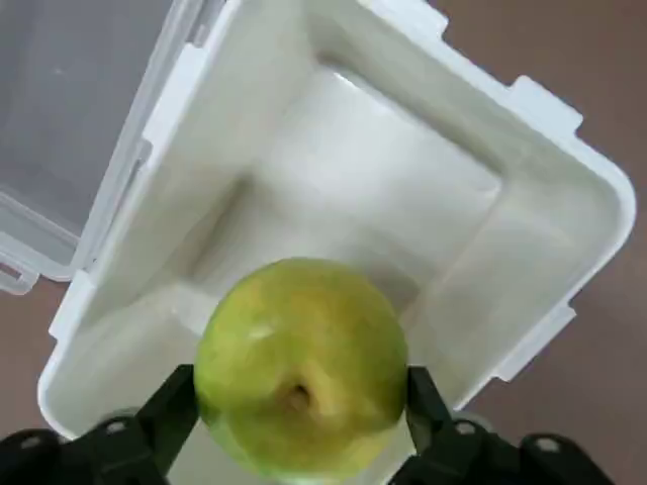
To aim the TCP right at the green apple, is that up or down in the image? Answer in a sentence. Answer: I'd say up.
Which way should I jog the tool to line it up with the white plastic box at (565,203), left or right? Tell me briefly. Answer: Going by the photo, right.
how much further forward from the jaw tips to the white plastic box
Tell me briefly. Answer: Looks like 0.3 inches.
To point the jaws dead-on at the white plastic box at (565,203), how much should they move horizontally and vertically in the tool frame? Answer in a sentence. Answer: You'd move 4.0 inches right and 2.7 inches up.
